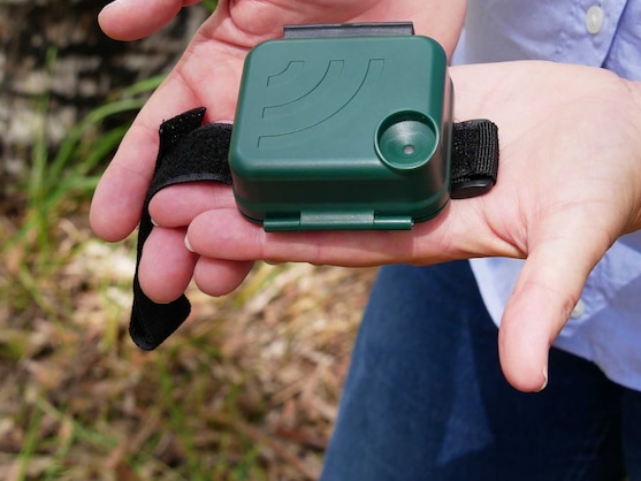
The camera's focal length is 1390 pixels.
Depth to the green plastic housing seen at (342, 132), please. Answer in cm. 47.7 cm.
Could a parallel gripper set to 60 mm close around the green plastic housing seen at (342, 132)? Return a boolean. False
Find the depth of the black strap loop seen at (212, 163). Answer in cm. 49.9 cm.
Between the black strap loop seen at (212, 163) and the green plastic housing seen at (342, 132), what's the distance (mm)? 54 mm.
